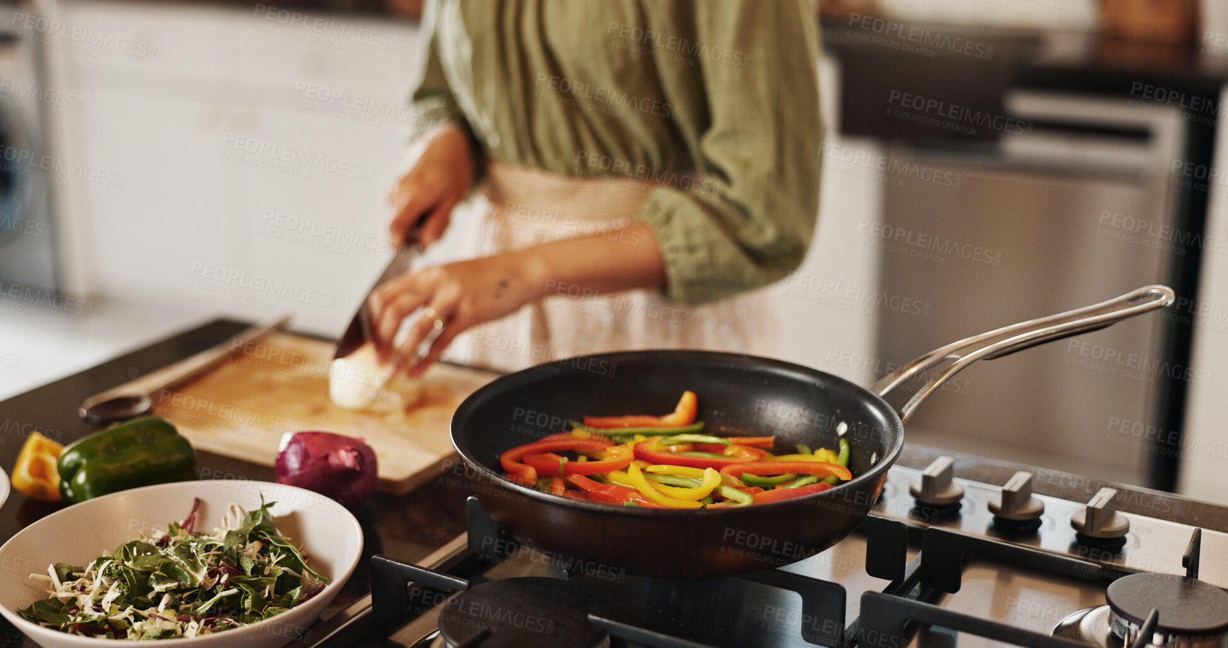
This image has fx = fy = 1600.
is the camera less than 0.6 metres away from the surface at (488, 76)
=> No.
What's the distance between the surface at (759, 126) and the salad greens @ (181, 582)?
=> About 0.66 metres.
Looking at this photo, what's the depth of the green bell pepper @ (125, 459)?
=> About 1.10 metres.
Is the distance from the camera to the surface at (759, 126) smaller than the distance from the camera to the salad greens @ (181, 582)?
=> No.
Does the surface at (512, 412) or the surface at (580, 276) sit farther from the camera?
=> The surface at (580, 276).
